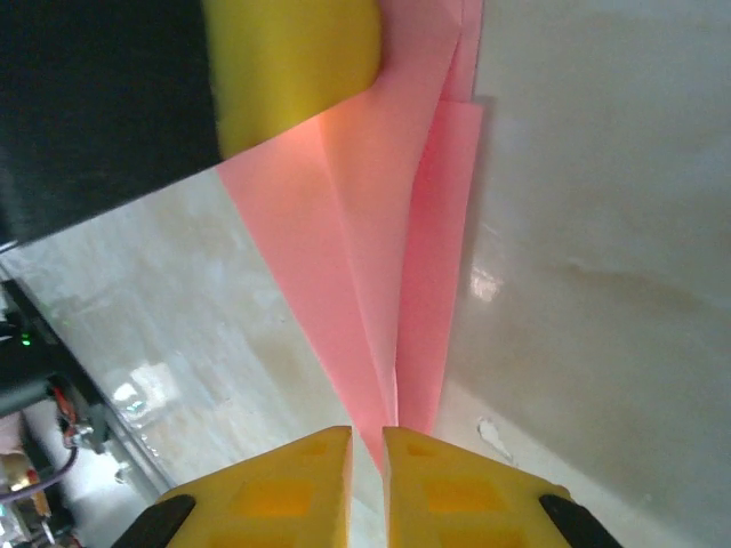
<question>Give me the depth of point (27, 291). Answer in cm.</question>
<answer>The z-distance from the camera to point (27, 291) is 40.1 cm.</answer>
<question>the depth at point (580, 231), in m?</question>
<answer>From where the picture was taken, point (580, 231) is about 0.076 m away.</answer>
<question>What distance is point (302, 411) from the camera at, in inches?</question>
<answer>The camera is separated from point (302, 411) by 6.1 in.</answer>
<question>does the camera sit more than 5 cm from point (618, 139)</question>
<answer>Yep</answer>
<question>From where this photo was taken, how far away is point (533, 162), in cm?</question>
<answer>From the lens, point (533, 162) is about 7.8 cm away.</answer>
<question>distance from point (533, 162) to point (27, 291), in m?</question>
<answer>The Euclidean distance from point (533, 162) to point (27, 291) measures 0.466 m.</answer>
